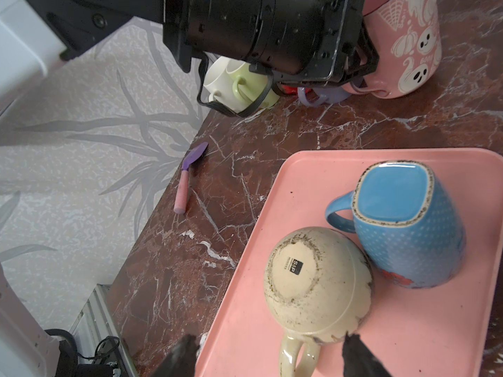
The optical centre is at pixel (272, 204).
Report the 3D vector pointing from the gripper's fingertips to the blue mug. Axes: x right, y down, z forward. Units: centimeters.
(9.1, -4.3, 5.7)
